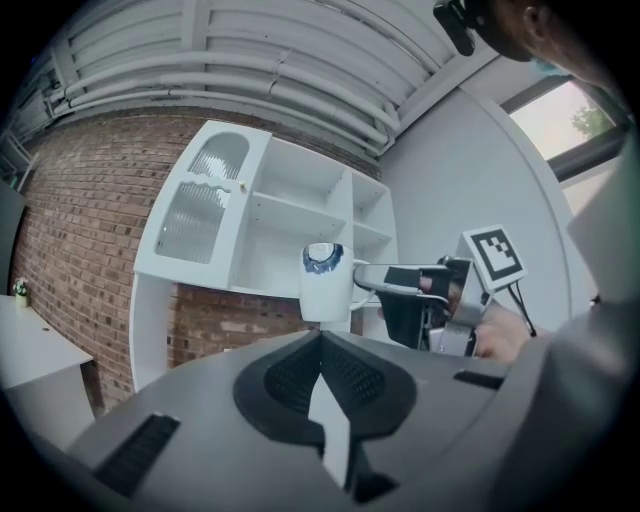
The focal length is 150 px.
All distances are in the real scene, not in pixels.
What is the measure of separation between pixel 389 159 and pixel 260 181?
1309mm

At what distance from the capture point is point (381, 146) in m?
1.14

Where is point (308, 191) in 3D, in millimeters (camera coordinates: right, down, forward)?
(-68, -383, 856)

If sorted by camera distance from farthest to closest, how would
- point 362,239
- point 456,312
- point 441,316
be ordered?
point 362,239 > point 441,316 > point 456,312

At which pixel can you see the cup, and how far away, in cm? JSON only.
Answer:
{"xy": [324, 282], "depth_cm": 17.9}

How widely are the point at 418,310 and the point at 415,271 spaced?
0.06 meters

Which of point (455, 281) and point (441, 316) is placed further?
point (441, 316)

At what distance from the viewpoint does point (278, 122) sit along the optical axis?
0.99 m

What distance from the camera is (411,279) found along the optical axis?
0.14 meters

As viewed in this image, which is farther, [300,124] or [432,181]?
[300,124]

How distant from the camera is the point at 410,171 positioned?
1064 mm

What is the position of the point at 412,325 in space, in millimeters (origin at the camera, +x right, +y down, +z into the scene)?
(118, 89, 165)

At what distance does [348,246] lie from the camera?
591 millimetres

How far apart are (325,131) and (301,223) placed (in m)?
1.16

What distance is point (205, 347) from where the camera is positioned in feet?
1.75

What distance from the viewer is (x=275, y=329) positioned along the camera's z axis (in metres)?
0.69

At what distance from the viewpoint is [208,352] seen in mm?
532

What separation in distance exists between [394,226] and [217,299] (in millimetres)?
959
